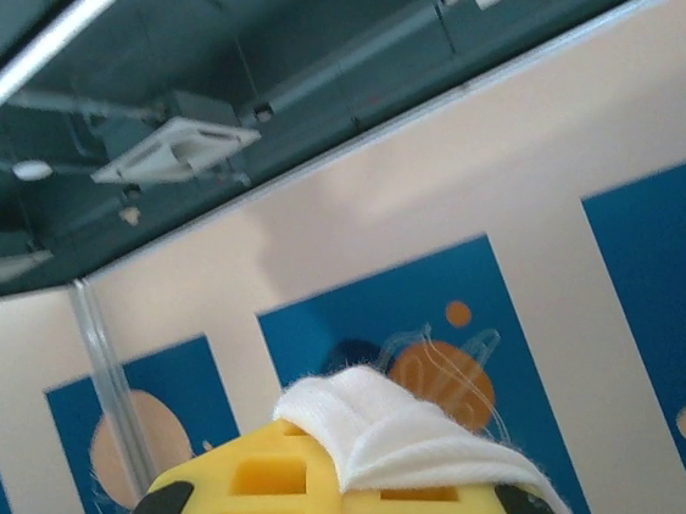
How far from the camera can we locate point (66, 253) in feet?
14.97

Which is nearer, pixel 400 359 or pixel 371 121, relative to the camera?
pixel 400 359

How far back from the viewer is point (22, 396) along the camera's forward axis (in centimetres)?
83.0

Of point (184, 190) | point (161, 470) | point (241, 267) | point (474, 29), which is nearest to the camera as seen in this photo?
point (241, 267)

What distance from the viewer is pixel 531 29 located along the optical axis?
3.05 m

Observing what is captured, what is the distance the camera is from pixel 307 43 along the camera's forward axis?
3157 mm

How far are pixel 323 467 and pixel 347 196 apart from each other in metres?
0.69

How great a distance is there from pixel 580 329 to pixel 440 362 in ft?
0.64

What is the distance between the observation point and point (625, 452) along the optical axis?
24.32 inches

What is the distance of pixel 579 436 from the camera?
25.15 inches

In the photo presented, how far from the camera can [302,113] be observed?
11.458 ft

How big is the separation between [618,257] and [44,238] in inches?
195.42

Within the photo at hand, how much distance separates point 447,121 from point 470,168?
0.07 m

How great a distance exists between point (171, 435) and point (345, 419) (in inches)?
38.97

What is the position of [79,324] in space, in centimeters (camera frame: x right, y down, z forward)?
(-53.4, 13.7, 95.7)

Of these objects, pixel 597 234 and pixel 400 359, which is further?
pixel 400 359

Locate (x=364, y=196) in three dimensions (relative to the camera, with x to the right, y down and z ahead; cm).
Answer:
(3.3, -9.2, 73.1)

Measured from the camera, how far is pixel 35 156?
10.045 ft

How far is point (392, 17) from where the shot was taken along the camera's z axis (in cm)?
293.3

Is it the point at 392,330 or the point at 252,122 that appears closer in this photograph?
the point at 392,330

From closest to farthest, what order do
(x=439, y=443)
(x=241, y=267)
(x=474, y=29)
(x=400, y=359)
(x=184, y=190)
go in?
(x=439, y=443) < (x=400, y=359) < (x=241, y=267) < (x=474, y=29) < (x=184, y=190)

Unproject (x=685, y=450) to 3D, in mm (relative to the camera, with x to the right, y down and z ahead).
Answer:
(423, 238, 590)

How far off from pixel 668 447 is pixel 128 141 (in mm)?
3209
